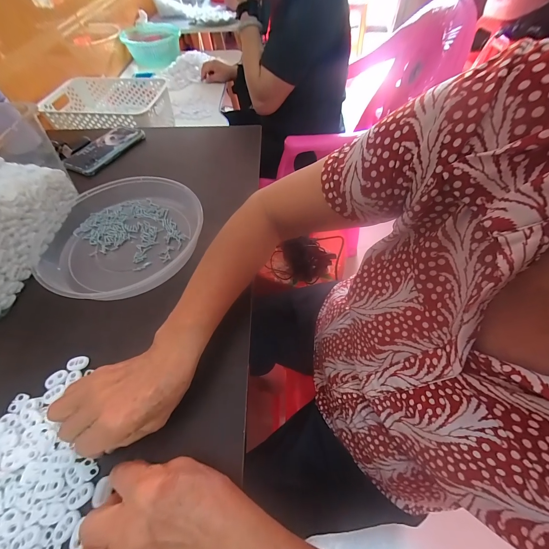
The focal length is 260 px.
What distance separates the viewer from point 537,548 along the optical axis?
0.531 ft

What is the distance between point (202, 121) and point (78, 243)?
65.3 centimetres

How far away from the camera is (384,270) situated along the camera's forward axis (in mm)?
260

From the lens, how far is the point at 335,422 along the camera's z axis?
38.0 cm

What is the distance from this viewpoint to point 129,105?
32.34 inches

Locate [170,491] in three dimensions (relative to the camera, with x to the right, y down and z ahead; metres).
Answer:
(-0.076, 0.158, 0.188)

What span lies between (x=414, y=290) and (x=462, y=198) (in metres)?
0.08

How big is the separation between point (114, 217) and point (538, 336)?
536 millimetres

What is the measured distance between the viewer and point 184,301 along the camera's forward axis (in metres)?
0.27

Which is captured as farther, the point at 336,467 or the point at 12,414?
the point at 336,467

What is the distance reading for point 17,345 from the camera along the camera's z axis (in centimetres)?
32.4

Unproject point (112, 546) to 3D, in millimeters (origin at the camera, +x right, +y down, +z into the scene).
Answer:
(-111, 186, 177)

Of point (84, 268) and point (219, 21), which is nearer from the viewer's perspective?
point (84, 268)

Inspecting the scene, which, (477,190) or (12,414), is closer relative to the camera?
(477,190)

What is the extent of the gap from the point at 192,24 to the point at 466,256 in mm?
1782

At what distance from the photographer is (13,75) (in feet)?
3.44

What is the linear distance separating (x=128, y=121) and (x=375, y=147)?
71.4cm

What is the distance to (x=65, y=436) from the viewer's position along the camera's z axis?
8.77 inches

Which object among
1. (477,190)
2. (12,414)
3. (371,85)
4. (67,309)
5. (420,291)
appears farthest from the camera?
(371,85)

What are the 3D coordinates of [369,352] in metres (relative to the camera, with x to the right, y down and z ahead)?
(0.104, 0.087, 0.285)

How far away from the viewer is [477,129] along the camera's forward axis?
15.9 cm

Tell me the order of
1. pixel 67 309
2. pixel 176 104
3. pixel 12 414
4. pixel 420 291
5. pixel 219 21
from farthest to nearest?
1. pixel 219 21
2. pixel 176 104
3. pixel 67 309
4. pixel 12 414
5. pixel 420 291

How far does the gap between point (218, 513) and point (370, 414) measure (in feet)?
0.62
